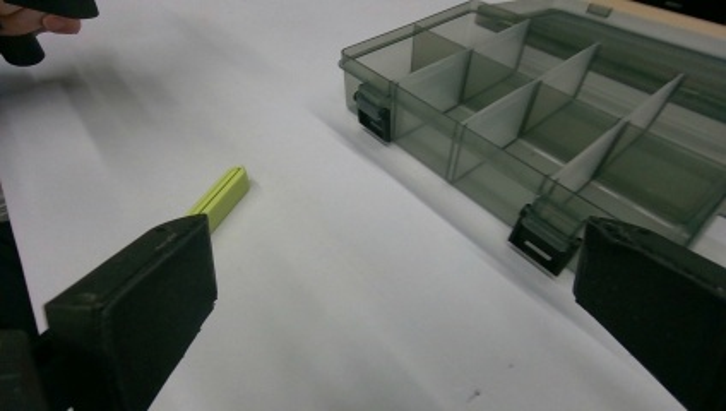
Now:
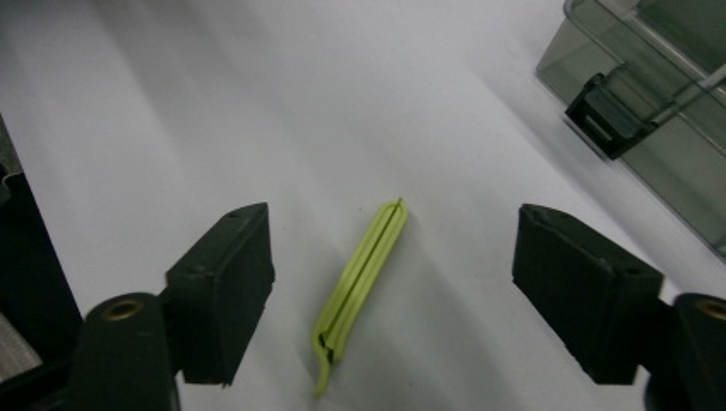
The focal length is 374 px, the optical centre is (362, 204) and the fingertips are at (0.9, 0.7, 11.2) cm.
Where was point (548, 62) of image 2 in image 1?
[349, 99]
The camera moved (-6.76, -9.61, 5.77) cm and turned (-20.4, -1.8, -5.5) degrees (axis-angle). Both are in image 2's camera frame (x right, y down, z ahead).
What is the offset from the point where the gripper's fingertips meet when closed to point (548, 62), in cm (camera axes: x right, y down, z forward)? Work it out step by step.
Same point in image 1: (349, 99)
Lens distortion: small
Without the rotation = (349, 99) rotated by (20.4, 1.8, 5.5) degrees = (379, -69)
Shift in x = 379 − 548 = -169 px
Pixels from centre = 379 − 362 = 17 px
Depth = (focal length × move right − pixels from centre × move ahead) ÷ shift = (374 × (-6.76) − 17 × 5.77) ÷ (-169) = (-2528.24 − 98.09) ÷ (-169) = -2626.33 ÷ (-169) = 15.5 cm
Right of the camera ≈ 7.8 cm
Down from the camera ≈ -6.0 cm
Offset = (right, down, depth) − fingertips = (7.8, -6.0, 15.5) − (0.9, 0.7, 11.2) = (6.9, -6.7, 4.3) cm
Between the fingers? no
